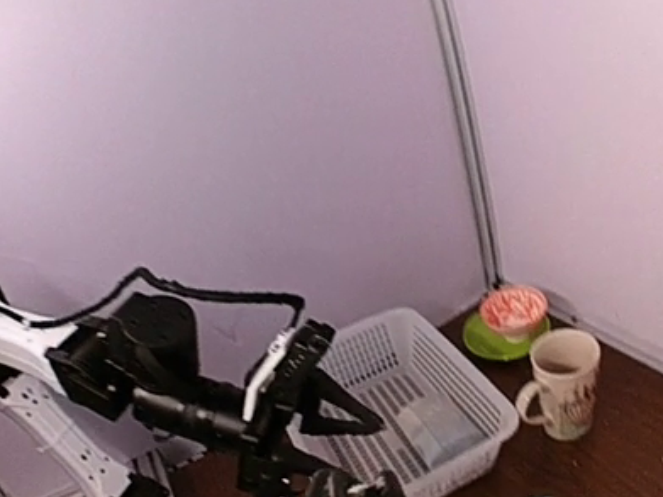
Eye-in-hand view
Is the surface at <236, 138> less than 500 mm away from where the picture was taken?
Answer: nope
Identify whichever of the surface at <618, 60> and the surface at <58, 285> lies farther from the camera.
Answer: surface at <58, 285>
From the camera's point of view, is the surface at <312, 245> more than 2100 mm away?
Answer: nope
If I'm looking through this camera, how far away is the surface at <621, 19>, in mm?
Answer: 624
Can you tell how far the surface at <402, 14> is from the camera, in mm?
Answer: 891
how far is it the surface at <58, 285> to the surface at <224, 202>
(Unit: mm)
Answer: 279
